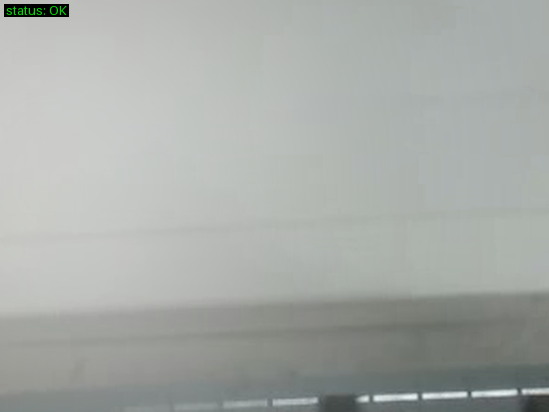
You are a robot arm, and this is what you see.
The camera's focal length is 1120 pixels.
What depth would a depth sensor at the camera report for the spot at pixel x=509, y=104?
It's 289 mm away.

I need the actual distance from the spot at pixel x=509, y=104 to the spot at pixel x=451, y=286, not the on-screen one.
Looks like 52 mm.

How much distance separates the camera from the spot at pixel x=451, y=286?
About 271 mm from the camera.

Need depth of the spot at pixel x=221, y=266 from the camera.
The camera is 275 mm from the spot at pixel x=221, y=266.

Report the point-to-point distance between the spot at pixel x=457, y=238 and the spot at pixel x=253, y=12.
83 mm or so.

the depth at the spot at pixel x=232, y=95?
293 mm or so.

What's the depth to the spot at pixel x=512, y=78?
292 mm, roughly.

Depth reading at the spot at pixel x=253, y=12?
It's about 303 mm away.

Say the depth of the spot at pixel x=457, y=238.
About 276 mm from the camera.

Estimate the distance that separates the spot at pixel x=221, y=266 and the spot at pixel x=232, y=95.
That's roughly 48 mm.

